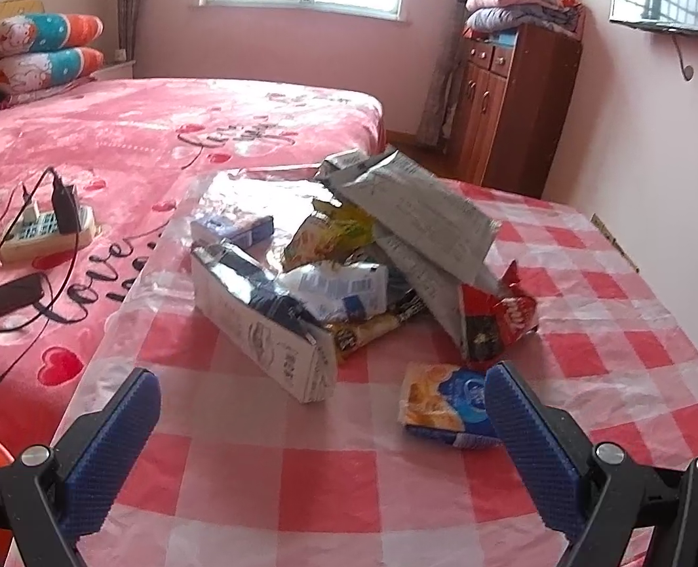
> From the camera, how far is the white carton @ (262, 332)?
Roughly 25.4 cm.
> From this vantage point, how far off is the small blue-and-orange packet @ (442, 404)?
The depth is 25.3 cm.
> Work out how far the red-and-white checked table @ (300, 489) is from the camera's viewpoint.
The depth is 21.0 cm.
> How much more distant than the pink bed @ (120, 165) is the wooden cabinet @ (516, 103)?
Looks like 70.2 cm.
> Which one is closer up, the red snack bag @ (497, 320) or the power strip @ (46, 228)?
The closer one is the red snack bag.
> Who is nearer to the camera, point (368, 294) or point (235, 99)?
Point (368, 294), I think.
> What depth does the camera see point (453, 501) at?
Approximately 21.3 cm.
